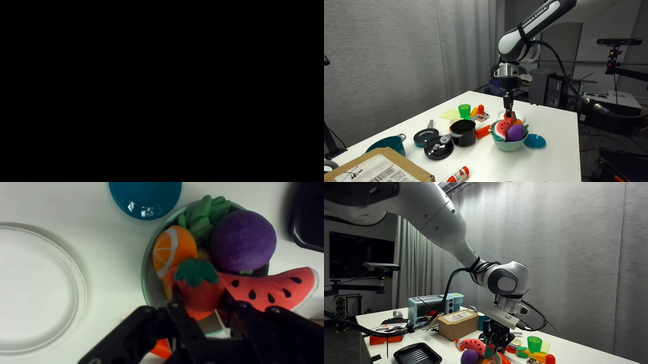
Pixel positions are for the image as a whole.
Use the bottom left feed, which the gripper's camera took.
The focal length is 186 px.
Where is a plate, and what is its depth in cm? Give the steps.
Pixel: (38, 290)
Edge pixels: (43, 236), (43, 353)
Size in pixels = 353 − 236 = 117 px
Actual size ≈ 16.8 cm
Distance = focal length × actual size / size in pixels = 186 × 16.8 / 117 = 26.7 cm
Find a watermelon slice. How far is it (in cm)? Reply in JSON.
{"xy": [268, 289], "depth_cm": 16.8}
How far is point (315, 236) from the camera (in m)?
0.333
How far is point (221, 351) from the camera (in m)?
0.088
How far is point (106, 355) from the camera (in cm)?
8.3
